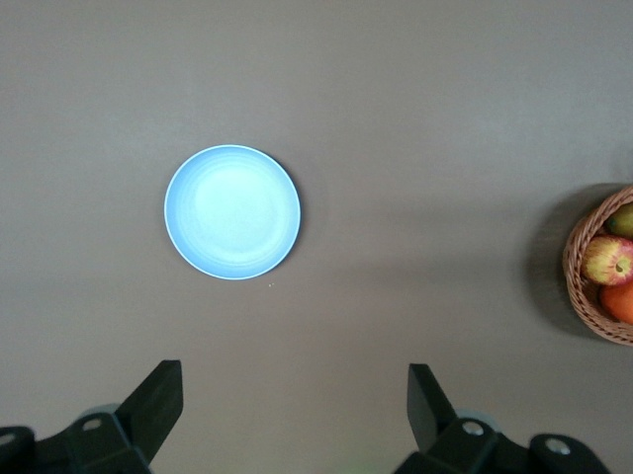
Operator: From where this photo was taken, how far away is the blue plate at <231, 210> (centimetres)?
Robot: 57.3 centimetres or so.
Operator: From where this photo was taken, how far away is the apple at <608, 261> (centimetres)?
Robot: 51.5 centimetres or so.
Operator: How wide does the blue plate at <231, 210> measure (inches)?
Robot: I'd estimate 7.9 inches.
